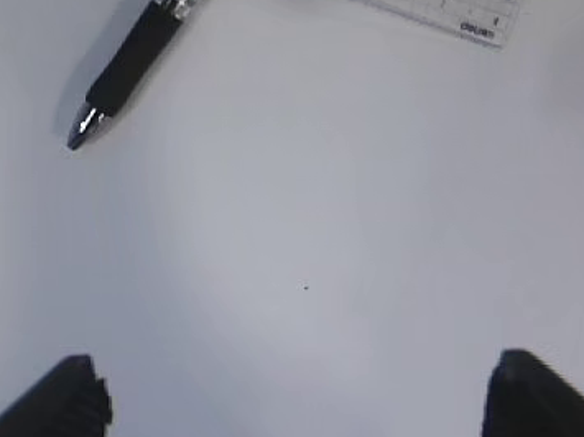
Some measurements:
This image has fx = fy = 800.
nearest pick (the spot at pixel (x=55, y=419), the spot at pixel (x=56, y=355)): The spot at pixel (x=55, y=419).
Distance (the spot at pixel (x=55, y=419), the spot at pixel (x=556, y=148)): 22.6 cm.
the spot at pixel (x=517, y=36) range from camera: 27.0 cm.
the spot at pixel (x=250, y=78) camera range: 26.6 cm.
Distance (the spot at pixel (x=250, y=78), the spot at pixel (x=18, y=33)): 7.4 cm.
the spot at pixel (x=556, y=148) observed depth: 28.1 cm.
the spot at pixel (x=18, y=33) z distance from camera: 25.7 cm.
